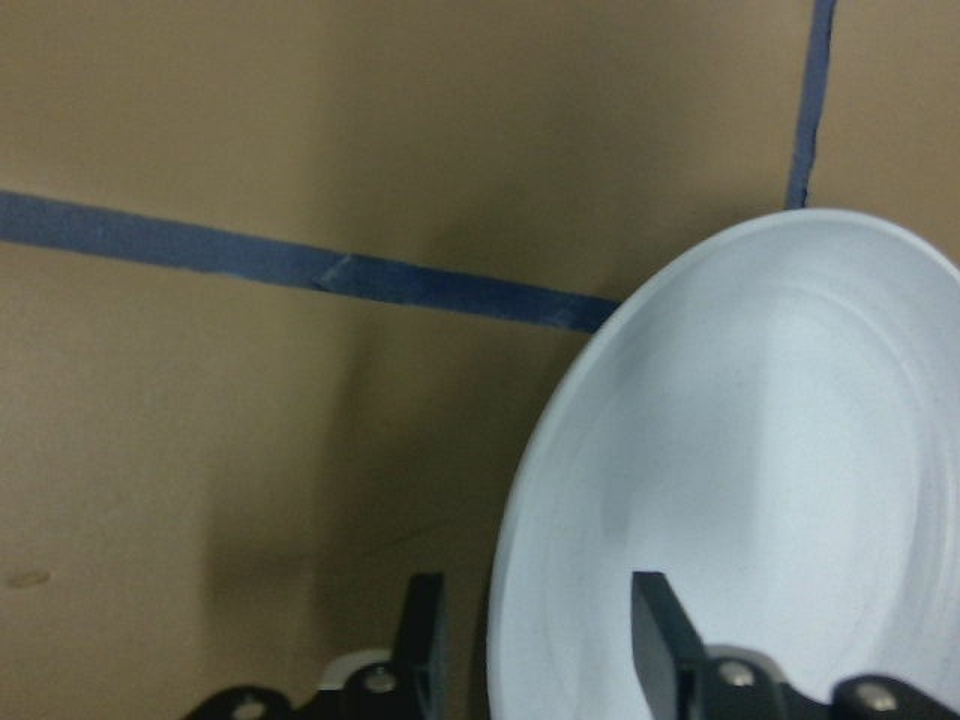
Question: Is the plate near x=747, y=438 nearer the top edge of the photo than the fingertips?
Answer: yes

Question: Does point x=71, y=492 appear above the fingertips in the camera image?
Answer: yes

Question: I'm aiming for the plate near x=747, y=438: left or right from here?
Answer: right

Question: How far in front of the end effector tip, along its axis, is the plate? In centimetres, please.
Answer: 5.5cm

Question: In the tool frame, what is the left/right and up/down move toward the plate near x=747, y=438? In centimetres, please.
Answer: 6.7cm right; 2.8cm up

